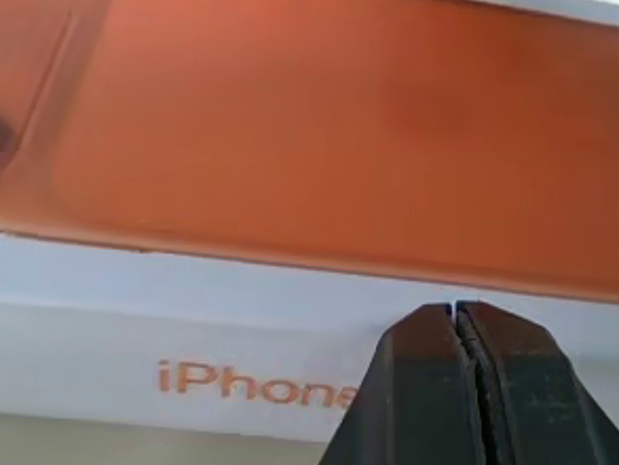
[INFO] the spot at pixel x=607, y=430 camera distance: 7 centimetres
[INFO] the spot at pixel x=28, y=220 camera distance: 11 centimetres
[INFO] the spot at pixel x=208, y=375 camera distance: 11 centimetres
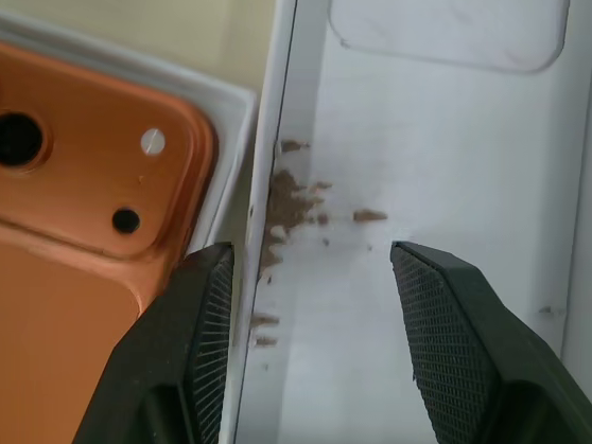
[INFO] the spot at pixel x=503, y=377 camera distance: 6 centimetres
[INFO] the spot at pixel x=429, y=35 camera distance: 13 centimetres
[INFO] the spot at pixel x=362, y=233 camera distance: 12 centimetres
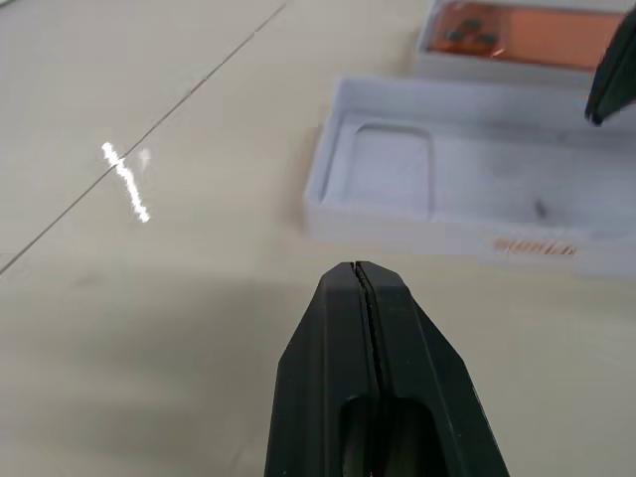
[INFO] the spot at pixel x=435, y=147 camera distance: 21 centimetres
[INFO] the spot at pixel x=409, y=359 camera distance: 6 centimetres
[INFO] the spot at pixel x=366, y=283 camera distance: 8 centimetres
